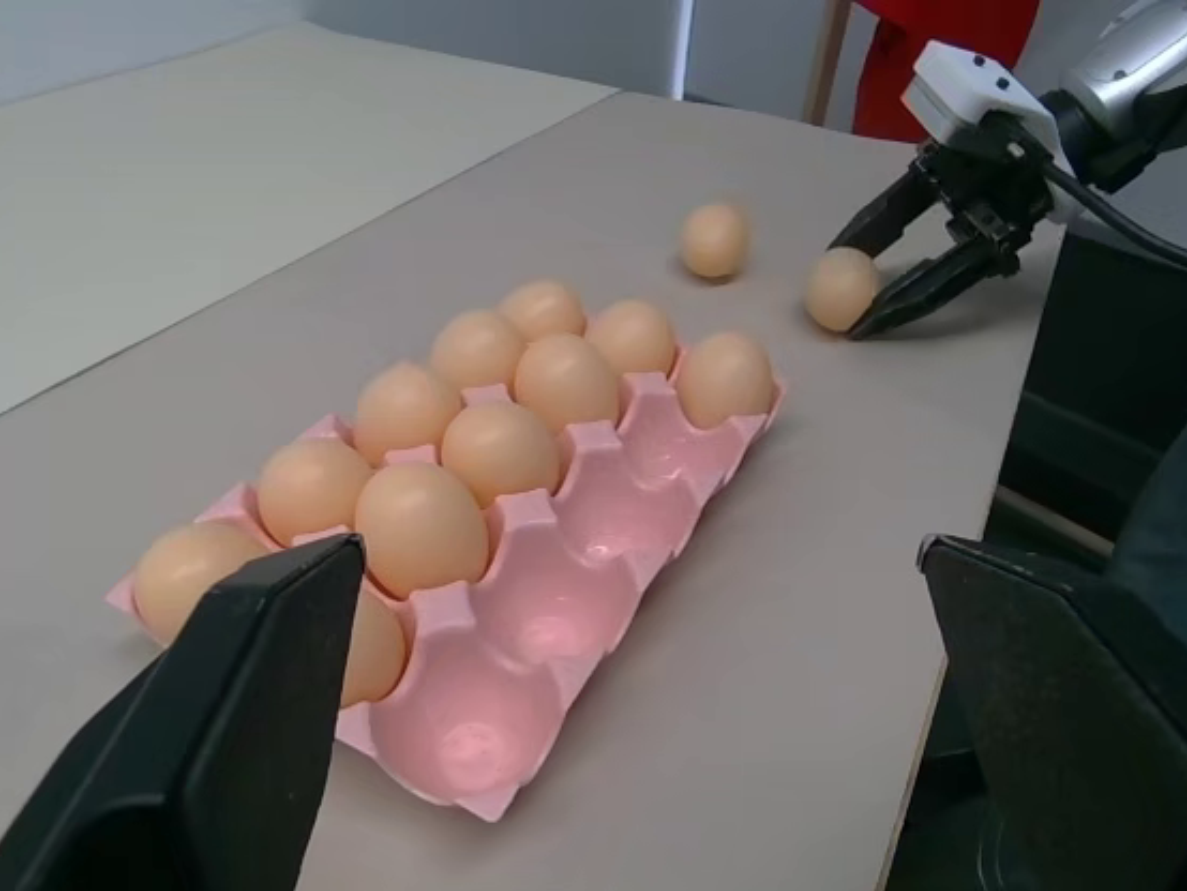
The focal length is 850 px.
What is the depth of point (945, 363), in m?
0.409
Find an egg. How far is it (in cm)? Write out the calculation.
Pixel: (418, 519)
Edge pixels: (406, 464), (435, 585)
Span in pixels = sqrt((435 - 406)**2 + (585 - 464)**2) = 124 px
Real span ~ 3.7 cm
Depth = focal length * real span / span in pixels = 850 * 3.7 / 124 = 25.4 cm
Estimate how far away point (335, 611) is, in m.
0.091
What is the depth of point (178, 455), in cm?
33.3
